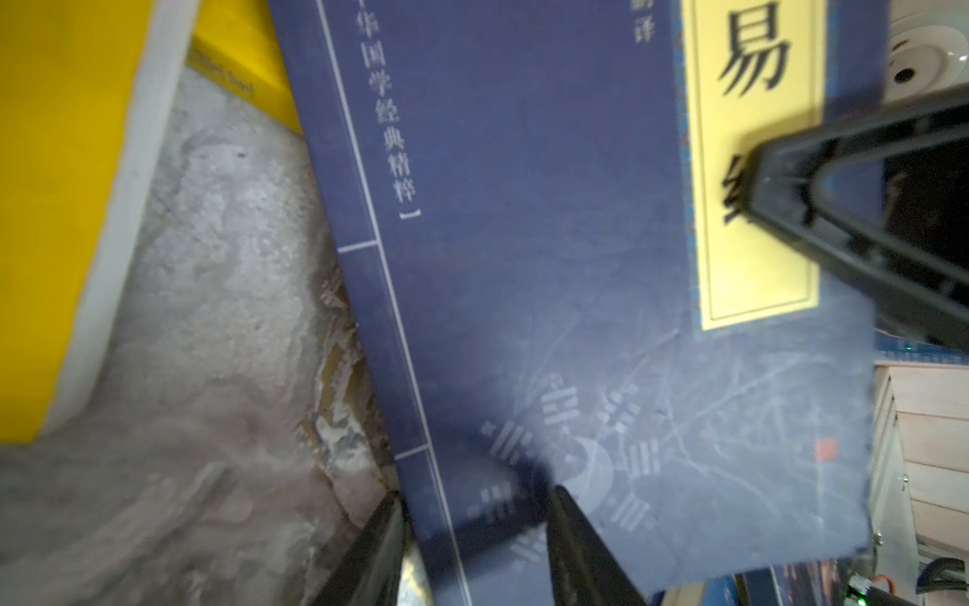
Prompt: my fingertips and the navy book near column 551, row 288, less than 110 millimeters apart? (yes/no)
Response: Yes.

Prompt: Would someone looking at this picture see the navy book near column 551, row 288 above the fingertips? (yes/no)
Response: Yes.

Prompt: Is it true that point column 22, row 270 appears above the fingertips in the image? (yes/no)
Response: Yes.

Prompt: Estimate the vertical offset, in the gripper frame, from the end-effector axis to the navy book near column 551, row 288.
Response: Up by 54 millimeters.

